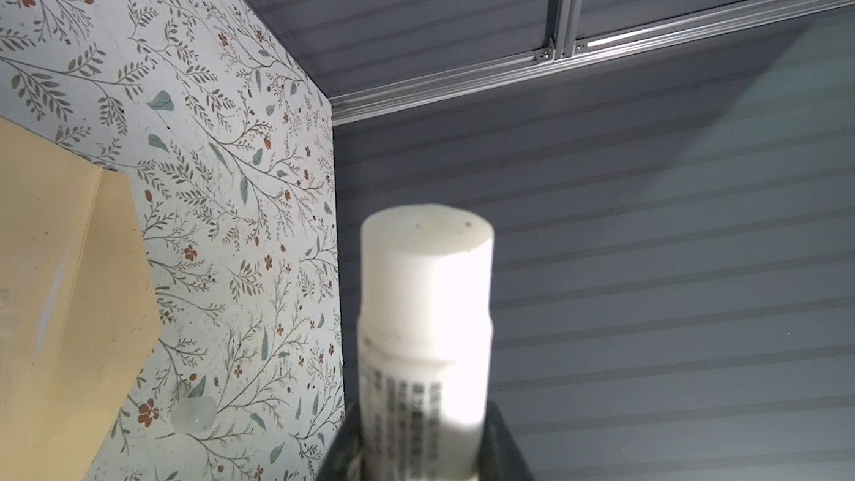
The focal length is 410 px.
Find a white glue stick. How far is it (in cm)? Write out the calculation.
Pixel: (426, 330)
Opposite edges: (360, 381), (487, 382)
Size in the image = sqrt((487 - 360)**2 + (382 - 381)**2) = 127 px
Real size ~ 2.2 cm
Depth = focal length * real size / size in the image = 410 * 2.2 / 127 = 7.1 cm
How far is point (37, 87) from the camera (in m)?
0.28
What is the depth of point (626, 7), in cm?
68.2
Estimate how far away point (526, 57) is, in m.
0.76
